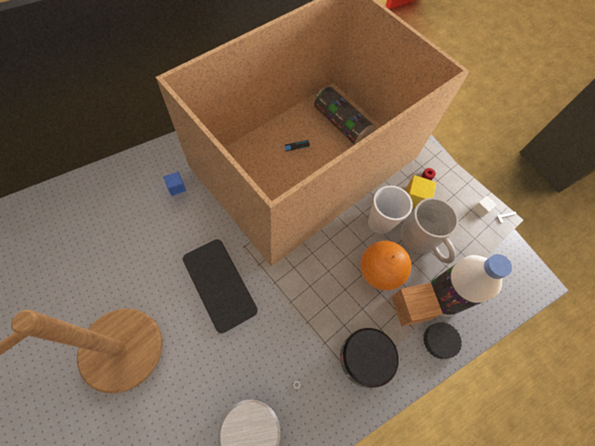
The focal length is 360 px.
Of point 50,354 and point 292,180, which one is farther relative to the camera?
point 292,180

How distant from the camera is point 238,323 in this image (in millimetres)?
578

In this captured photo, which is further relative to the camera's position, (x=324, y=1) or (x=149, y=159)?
(x=149, y=159)

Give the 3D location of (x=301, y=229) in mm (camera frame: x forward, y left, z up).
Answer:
(581, -7, -10)

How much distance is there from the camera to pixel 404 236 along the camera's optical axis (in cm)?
65.1

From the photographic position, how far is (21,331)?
13.08 inches

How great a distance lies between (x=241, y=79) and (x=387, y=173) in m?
0.313

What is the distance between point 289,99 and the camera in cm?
75.0

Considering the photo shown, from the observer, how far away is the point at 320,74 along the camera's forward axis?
759 mm

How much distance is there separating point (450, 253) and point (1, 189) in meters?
0.951

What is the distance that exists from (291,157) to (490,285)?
419mm

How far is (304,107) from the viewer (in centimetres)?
78.1

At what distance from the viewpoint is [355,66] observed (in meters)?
0.728

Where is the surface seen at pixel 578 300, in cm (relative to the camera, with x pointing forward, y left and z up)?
(135.6, -104.9, -29.0)

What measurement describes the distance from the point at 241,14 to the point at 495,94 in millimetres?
1504

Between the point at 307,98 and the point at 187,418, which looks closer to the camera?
the point at 187,418

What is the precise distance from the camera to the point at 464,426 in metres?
1.154
